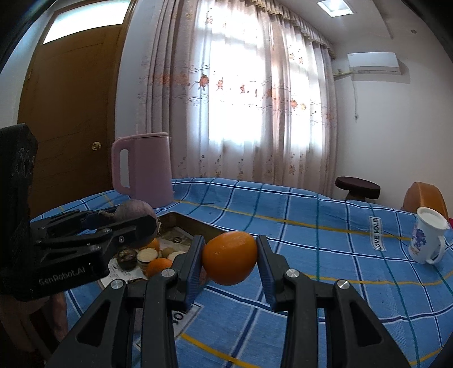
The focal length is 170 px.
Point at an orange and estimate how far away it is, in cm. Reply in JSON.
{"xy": [228, 257], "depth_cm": 9.8}
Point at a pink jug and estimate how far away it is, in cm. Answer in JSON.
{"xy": [150, 169], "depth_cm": 44.5}
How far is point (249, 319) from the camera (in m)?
0.159
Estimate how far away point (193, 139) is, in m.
1.103
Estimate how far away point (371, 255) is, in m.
0.238
